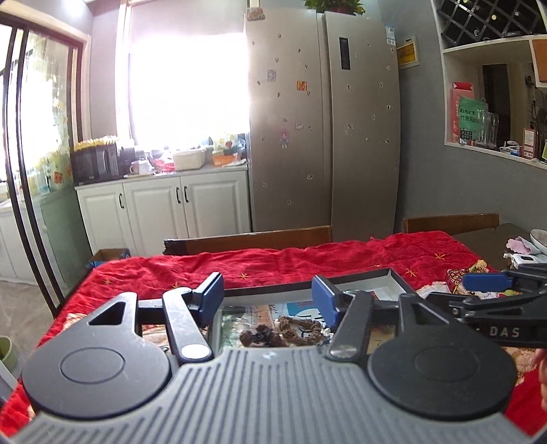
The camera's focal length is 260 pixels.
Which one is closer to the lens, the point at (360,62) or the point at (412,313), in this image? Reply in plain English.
The nearer to the camera, of the point at (360,62) and the point at (412,313), is the point at (412,313).

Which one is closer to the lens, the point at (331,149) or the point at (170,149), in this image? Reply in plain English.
The nearer to the camera, of the point at (331,149) and the point at (170,149), is the point at (331,149).

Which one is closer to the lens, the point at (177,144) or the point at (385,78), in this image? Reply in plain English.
The nearer to the camera, of the point at (177,144) and the point at (385,78), is the point at (385,78).

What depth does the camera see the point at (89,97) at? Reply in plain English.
The photo places the point at (89,97) at a depth of 1.65 metres.

